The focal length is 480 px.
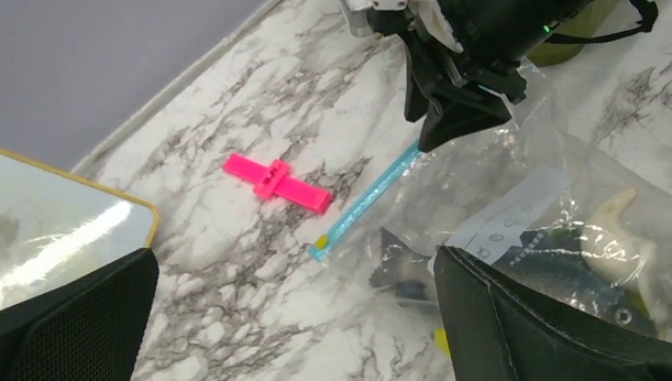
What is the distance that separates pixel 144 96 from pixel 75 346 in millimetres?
700

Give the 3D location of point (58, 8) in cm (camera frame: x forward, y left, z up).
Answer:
(58.2, 34.7, 22.8)

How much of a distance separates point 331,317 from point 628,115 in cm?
36.0

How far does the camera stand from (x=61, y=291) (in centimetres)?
10.2

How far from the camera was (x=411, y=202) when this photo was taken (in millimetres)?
504

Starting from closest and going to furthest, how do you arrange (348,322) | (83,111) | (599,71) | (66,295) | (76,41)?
(66,295)
(348,322)
(599,71)
(76,41)
(83,111)

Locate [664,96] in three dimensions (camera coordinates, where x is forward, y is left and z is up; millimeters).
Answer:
(486, -329, 94)

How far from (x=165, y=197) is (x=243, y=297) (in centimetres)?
19.3

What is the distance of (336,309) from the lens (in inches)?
18.31

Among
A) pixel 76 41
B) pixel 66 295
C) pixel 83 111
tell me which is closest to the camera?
pixel 66 295

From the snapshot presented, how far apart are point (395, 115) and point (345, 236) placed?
165 mm

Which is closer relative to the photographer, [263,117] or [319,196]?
[319,196]

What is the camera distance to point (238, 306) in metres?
0.496

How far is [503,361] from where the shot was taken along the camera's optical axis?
0.100m

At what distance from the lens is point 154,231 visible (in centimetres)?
54.7

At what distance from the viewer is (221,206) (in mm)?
572

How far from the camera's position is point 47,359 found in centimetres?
8.5

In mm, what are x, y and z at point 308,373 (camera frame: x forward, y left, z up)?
(440, 26, -171)

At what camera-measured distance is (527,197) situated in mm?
369

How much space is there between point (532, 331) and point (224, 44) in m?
0.733

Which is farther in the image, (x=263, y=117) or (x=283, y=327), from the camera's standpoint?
(x=263, y=117)

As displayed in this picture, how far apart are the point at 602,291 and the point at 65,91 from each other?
0.669m

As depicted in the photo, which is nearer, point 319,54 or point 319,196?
point 319,196
